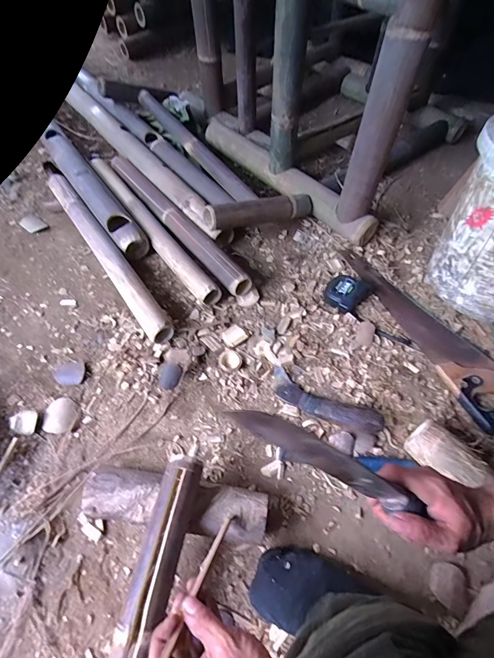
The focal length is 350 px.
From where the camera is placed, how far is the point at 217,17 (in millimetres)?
925

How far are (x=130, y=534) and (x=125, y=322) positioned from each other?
40.1 centimetres

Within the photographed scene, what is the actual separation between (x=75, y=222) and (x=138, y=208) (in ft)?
0.52

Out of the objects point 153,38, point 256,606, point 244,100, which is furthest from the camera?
point 153,38

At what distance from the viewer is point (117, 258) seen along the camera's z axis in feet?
2.55

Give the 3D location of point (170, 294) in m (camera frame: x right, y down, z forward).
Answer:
(-0.173, -0.079, 0.786)

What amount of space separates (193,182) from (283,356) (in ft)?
1.88

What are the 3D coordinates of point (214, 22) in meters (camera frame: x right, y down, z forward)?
(-0.088, -0.832, 0.942)

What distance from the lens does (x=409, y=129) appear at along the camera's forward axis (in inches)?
48.21

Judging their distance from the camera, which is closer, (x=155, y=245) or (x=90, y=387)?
(x=90, y=387)

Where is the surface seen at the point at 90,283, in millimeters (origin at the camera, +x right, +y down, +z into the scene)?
(-364, -105, 809)

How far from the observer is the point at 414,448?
56.3 cm

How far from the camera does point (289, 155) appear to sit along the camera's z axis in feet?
2.96

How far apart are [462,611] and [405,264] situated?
669mm

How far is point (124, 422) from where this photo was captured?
63.2 cm

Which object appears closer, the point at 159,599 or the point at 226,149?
the point at 159,599

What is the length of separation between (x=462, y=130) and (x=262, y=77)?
28.82 inches

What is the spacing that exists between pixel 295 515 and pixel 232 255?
21.83 inches

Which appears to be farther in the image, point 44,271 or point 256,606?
point 44,271

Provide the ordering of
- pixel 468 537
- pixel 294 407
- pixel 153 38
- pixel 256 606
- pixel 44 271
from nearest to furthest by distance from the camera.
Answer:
1. pixel 468 537
2. pixel 256 606
3. pixel 294 407
4. pixel 44 271
5. pixel 153 38

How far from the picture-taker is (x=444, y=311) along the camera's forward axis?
77.7 centimetres

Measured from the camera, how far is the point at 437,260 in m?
0.77

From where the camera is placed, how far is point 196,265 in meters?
0.78
